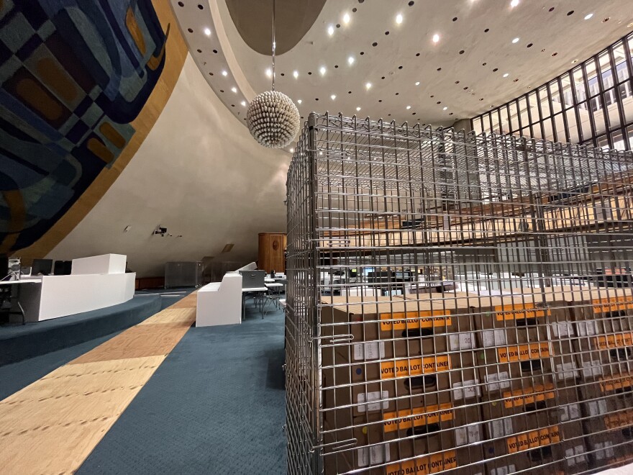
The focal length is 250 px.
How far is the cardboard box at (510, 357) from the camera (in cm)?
77.1
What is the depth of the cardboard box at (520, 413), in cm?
77.4
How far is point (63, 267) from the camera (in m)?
4.727
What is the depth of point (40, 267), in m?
4.449
